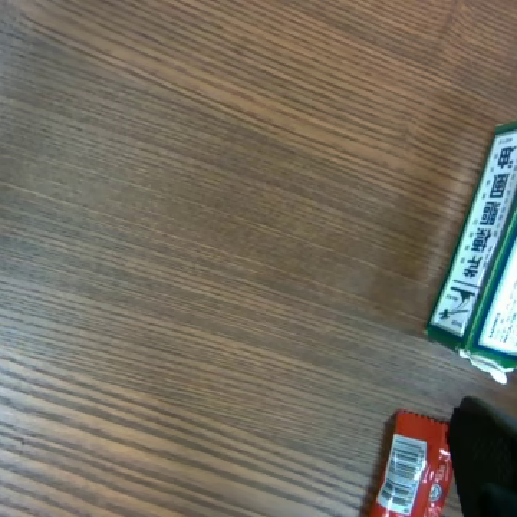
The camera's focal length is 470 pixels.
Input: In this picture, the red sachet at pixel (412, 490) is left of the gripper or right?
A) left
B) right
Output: B) right
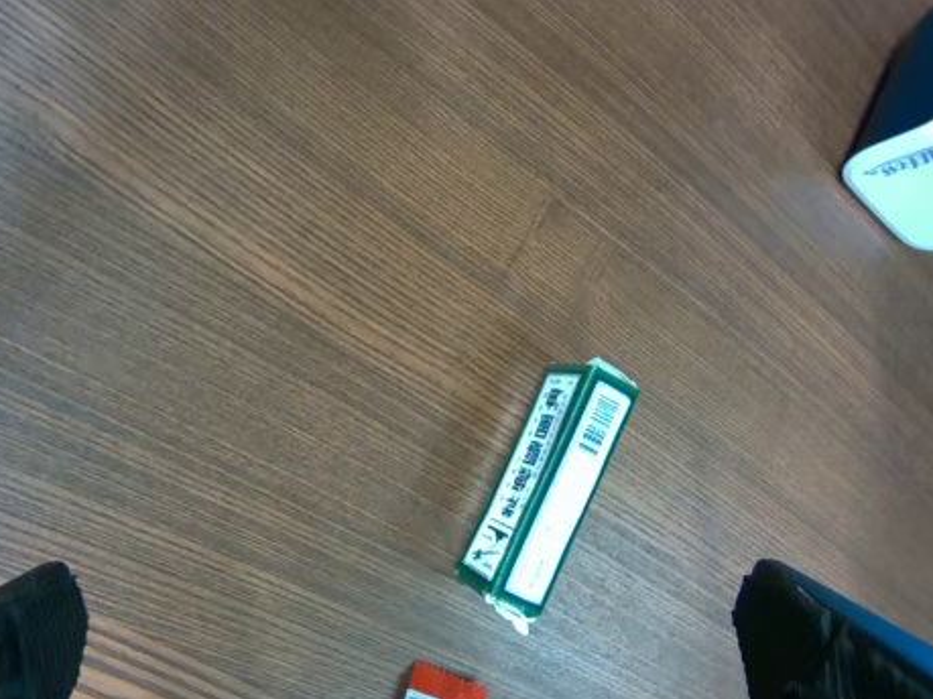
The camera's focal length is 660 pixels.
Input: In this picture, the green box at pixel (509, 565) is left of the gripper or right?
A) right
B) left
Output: A) right
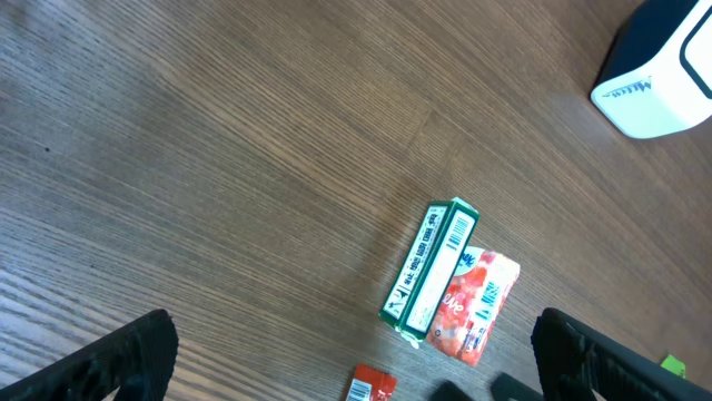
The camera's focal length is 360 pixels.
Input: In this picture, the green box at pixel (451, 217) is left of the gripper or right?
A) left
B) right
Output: B) right
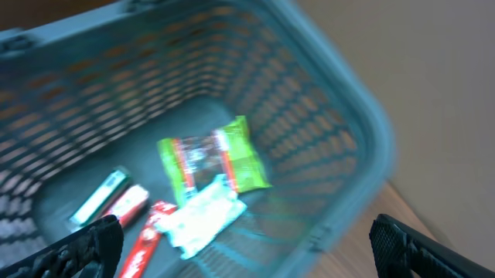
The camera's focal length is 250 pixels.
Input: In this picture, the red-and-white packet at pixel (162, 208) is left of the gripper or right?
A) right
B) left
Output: B) left
